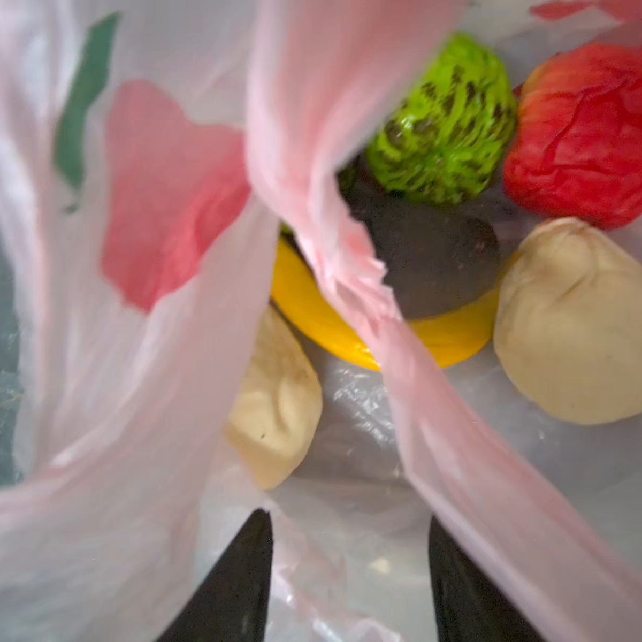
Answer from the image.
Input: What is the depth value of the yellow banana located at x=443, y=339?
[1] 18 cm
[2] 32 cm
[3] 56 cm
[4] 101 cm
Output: 1
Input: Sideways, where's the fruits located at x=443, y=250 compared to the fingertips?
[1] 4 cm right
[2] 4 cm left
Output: 1
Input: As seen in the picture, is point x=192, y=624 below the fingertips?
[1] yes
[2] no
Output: 1
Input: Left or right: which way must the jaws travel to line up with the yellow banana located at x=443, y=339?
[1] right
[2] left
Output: 1
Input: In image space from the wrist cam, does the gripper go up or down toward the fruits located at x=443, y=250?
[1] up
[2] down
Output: 1
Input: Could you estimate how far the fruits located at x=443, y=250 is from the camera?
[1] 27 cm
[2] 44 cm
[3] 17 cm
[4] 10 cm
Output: 3
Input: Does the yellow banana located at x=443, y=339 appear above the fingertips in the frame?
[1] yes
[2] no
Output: 1
